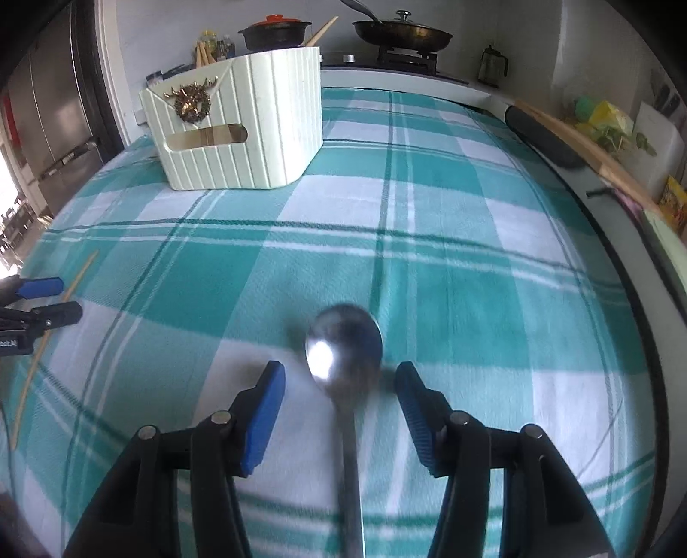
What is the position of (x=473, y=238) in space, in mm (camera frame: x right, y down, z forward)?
(102, -44, 179)

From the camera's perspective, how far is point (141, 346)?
12.9 cm

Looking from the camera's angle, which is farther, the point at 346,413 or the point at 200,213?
the point at 200,213

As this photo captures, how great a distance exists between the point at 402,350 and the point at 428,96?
63.1cm

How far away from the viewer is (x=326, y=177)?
0.749 ft

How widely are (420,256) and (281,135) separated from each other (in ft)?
0.47

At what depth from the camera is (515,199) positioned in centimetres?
21.7

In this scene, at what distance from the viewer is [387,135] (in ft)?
0.97

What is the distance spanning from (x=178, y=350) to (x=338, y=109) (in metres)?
0.44

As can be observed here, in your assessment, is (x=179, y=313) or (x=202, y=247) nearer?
(x=179, y=313)

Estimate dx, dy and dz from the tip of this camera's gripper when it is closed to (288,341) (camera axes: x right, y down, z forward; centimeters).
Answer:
(-2.7, -1.3, 0.5)

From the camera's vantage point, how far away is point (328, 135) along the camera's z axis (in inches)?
11.62

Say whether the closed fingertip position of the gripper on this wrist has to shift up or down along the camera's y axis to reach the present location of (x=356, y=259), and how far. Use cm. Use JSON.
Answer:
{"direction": "up", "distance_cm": 6.0}

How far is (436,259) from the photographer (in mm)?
167

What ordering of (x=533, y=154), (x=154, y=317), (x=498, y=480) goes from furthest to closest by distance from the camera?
(x=533, y=154) → (x=154, y=317) → (x=498, y=480)

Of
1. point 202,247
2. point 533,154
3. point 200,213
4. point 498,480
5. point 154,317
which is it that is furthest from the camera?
point 533,154

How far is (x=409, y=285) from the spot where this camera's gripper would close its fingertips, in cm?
6.5

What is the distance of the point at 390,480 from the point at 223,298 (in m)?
0.14

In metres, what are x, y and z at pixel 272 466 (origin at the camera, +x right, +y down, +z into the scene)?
(-0.030, 0.076, 0.097)

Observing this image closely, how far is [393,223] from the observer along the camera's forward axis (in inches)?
7.38

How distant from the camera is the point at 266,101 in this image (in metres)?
0.15

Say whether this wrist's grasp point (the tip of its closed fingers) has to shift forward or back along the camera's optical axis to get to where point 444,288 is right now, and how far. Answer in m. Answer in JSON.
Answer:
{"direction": "forward", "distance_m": 0.023}

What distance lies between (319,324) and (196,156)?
0.20m

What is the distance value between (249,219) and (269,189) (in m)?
0.04

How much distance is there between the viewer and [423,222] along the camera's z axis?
0.620 feet

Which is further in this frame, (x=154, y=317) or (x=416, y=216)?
(x=416, y=216)

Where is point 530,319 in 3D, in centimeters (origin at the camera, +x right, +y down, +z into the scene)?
(12.4, 1.5, 13.8)
